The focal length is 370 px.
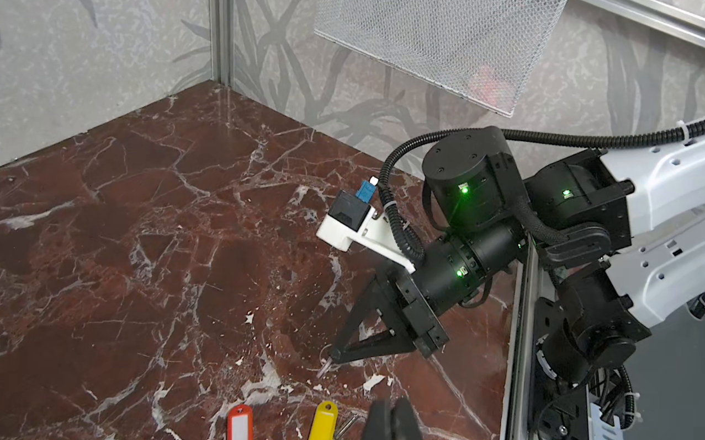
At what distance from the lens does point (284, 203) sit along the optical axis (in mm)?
601

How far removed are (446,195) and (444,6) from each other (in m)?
0.410

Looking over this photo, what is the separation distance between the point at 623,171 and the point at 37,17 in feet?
2.344

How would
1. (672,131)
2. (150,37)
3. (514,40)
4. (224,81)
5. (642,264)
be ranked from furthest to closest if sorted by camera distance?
(224,81) → (150,37) → (514,40) → (642,264) → (672,131)

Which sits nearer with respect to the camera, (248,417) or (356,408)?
(248,417)

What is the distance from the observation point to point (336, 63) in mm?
743

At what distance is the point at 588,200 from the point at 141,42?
0.729m

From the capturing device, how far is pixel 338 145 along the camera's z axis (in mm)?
748

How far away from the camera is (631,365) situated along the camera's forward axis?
500 millimetres

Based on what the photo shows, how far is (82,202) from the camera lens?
0.525 meters

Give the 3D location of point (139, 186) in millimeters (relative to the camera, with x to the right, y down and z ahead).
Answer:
(-299, -46, 566)

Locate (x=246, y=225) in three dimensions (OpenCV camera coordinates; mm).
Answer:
(-147, 7, 553)

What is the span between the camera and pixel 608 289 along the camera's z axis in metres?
0.378

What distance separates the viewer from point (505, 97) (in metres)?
0.555

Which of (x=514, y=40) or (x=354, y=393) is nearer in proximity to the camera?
(x=354, y=393)

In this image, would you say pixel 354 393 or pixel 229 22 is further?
pixel 229 22

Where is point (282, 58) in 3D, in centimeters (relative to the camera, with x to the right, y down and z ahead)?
(-14.1, -31.7, 79.0)

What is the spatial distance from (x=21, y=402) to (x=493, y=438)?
0.451 metres

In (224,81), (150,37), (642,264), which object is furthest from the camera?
(224,81)

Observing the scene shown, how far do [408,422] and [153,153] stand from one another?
0.641 metres

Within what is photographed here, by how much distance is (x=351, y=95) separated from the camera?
0.763m

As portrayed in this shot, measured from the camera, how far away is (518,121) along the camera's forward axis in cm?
64.9

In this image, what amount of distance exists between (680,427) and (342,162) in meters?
0.627
